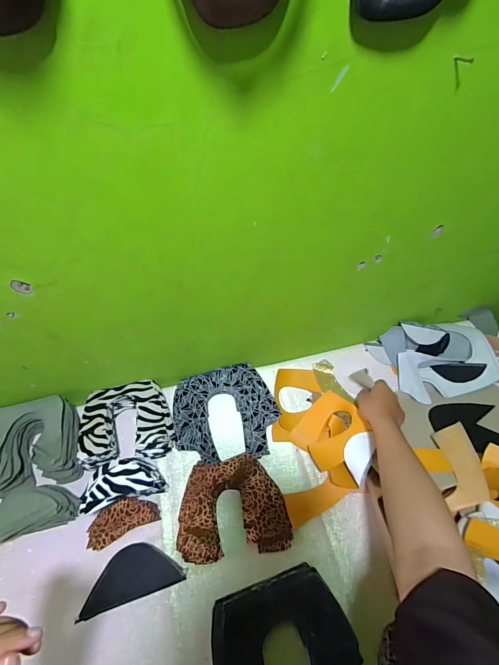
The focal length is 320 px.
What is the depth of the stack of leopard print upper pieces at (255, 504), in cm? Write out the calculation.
Edge pixels: (177, 530), (292, 530)
Physical size ≈ 18.8 cm
Apparent size = 292 - 177 = 115 px
Depth = focal length * physical size / apparent size = 320 * 18.8 / 115 = 52.3 cm
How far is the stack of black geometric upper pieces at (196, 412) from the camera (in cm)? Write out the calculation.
Edge pixels: (172, 412), (280, 412)
Physical size ≈ 20.7 cm
Apparent size = 280 - 172 = 108 px
Depth = focal length * physical size / apparent size = 320 * 20.7 / 108 = 61.3 cm
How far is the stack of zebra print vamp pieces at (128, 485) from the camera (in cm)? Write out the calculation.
Edge pixels: (79, 507), (166, 481)
Physical size ≈ 14.9 cm
Apparent size = sqrt((166 - 79)^2 + (507 - 481)^2) = 91 px
Depth = focal length * physical size / apparent size = 320 * 14.9 / 91 = 52.4 cm
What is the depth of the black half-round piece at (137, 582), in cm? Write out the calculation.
Edge pixels: (75, 620), (186, 575)
Physical size ≈ 18.3 cm
Apparent size = sqrt((186 - 75)^2 + (620 - 575)^2) = 120 px
Depth = focal length * physical size / apparent size = 320 * 18.3 / 120 = 48.8 cm
